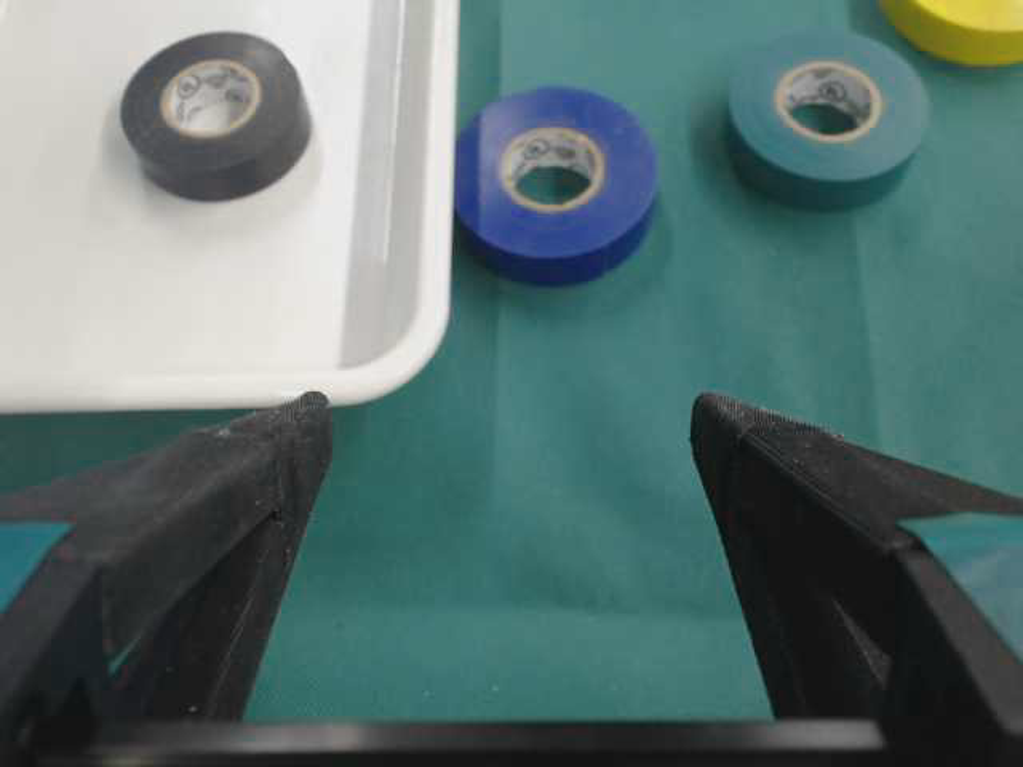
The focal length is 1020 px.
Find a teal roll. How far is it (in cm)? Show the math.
Pixel: (843, 158)
Edge pixels: (729, 119), (927, 119)
Apparent size = 927 - 729 = 198 px
Physical size: about 6.9 cm
Distance = focal length * physical size / apparent size = 1020 * 6.9 / 198 = 35.5 cm
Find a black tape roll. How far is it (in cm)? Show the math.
Pixel: (214, 112)
Edge pixels: (132, 142), (300, 91)
Apparent size = sqrt((300 - 132)^2 + (142 - 91)^2) = 176 px
Physical size: about 6.3 cm
Distance = focal length * physical size / apparent size = 1020 * 6.3 / 176 = 36.5 cm
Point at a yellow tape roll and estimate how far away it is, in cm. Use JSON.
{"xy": [975, 32], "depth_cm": 37.8}
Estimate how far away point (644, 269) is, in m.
0.359
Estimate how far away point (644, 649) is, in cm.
29.8
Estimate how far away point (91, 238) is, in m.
0.375
